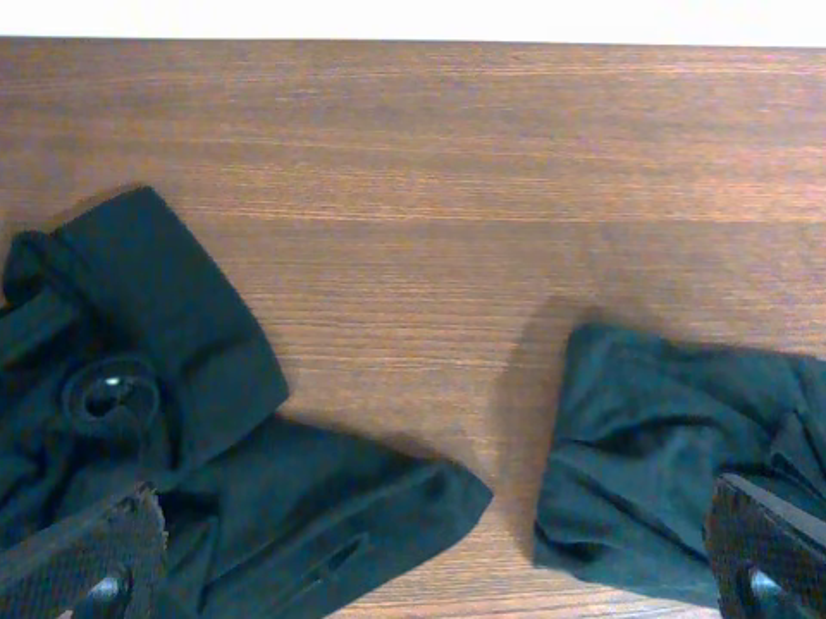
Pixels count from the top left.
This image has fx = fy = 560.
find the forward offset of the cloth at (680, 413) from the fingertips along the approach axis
8.4 inches
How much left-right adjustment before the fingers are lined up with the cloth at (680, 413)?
Right 5.9 inches
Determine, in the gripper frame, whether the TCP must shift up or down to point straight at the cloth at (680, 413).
Down
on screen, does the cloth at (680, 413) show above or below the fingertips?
Above
